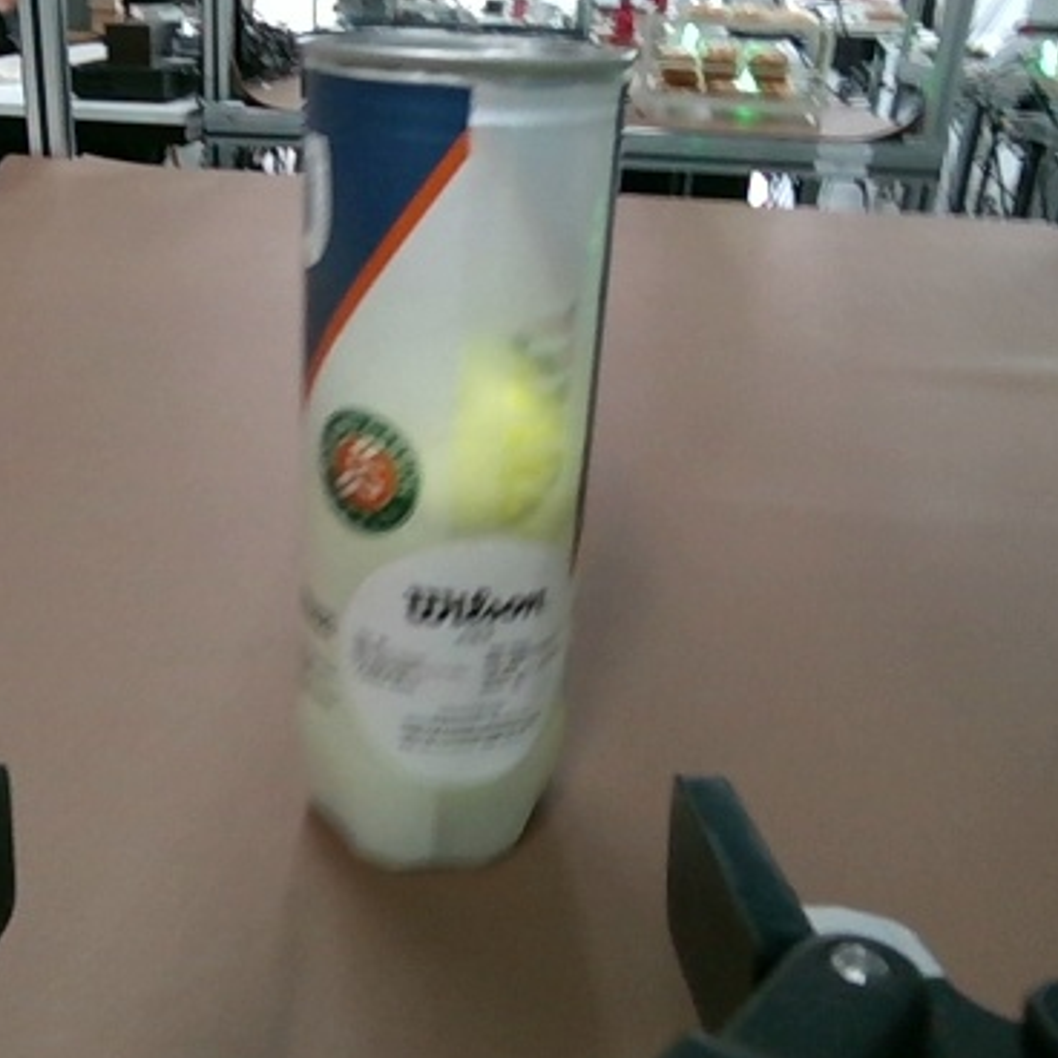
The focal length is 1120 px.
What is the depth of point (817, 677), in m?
0.384
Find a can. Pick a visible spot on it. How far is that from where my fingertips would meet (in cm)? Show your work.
Where the fingertips would meet: at (341, 836), depth ≈ 16.4 cm
Can: at (447, 447), depth ≈ 24.2 cm
Forward = object depth - fingertip depth = 24.2 - 16.4 = 7.8 cm
Right of the fingertips ≈ 1.8 cm
Down from the fingertips ≈ -5.5 cm
Distance = √(forward² + right² + down²) = √(7.8² + 1.8² + (-5.5)²) = 9.7 cm
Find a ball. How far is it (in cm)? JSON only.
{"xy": [507, 432], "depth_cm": 24.3}
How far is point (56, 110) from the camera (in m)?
1.217
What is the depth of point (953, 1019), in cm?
10.3
